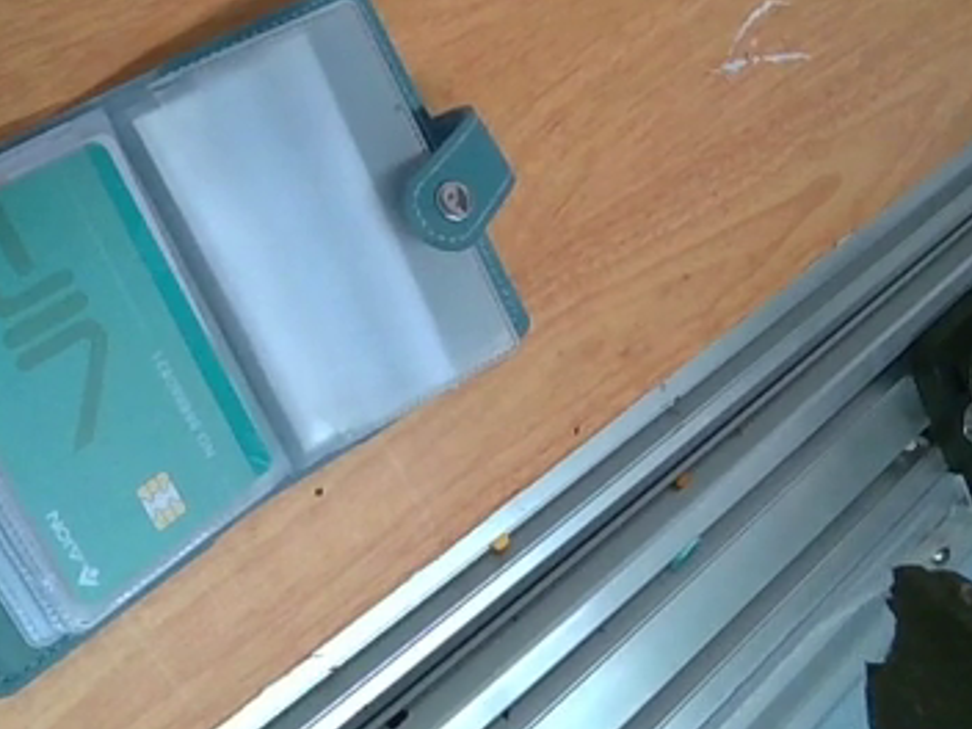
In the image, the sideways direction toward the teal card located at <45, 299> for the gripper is left.
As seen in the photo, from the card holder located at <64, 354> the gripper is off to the right.
